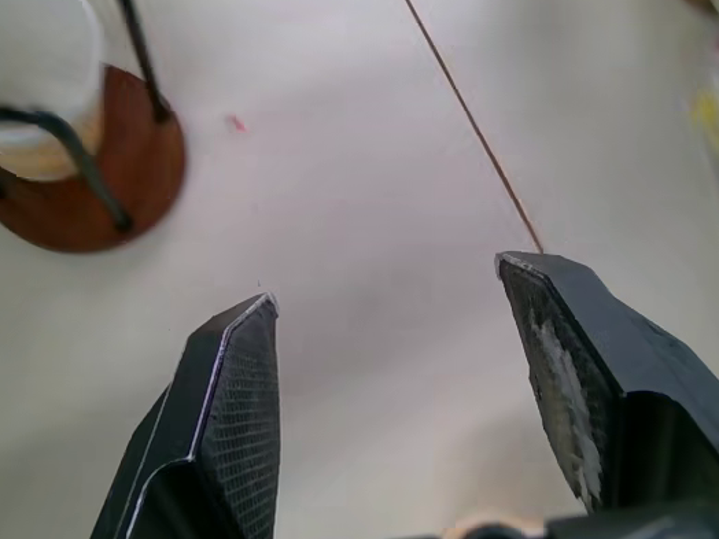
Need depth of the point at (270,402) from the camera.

91 mm

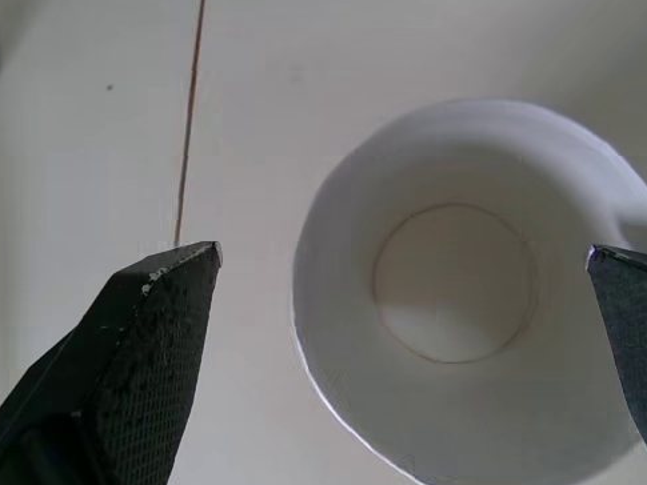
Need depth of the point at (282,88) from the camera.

198 mm

